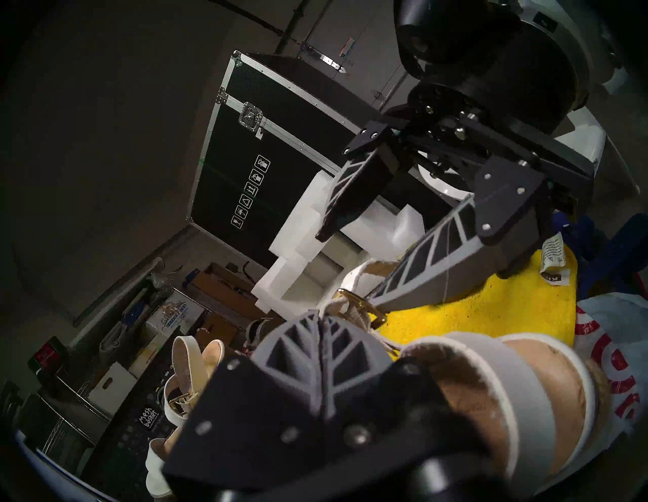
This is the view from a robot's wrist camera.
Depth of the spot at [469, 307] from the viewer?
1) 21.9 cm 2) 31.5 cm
1
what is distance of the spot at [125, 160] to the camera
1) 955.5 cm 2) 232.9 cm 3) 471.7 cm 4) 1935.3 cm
2
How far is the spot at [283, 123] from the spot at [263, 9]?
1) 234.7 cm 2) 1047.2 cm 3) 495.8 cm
1
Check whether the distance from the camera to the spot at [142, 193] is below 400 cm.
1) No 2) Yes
2
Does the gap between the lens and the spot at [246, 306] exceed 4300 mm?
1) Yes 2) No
2
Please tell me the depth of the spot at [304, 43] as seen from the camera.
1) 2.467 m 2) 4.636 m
1
